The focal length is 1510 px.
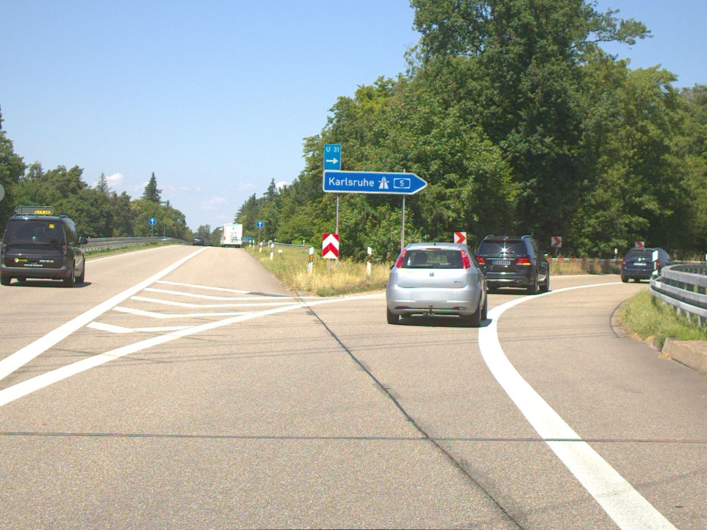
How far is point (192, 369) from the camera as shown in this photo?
1708 cm

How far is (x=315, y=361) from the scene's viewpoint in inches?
721

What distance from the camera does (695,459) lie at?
10.8m

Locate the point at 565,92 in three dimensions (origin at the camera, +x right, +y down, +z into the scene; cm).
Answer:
(1012, -818, 7213)

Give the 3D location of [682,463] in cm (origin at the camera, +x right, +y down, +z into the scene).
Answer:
(231, 138, 1062)

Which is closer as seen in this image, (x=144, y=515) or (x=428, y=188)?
(x=144, y=515)

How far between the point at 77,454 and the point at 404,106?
65.5m

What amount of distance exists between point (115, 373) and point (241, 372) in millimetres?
1387

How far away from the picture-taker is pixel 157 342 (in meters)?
20.5

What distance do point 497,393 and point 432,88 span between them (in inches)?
2419

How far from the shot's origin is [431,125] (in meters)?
66.8

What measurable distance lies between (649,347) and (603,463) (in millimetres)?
12317

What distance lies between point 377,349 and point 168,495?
11.9 metres

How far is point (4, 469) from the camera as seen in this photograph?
968 centimetres

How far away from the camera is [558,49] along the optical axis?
72.3 meters

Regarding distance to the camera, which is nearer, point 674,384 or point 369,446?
point 369,446

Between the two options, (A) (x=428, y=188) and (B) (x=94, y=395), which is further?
(A) (x=428, y=188)

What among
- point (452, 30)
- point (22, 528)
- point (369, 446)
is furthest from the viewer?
point (452, 30)

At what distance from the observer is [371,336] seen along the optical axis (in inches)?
907

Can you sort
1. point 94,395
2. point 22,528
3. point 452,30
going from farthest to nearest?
1. point 452,30
2. point 94,395
3. point 22,528

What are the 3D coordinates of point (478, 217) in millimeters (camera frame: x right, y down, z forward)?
(5489, -2083, 66339)

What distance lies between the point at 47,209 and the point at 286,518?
1227 inches

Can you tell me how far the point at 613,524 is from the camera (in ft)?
26.9
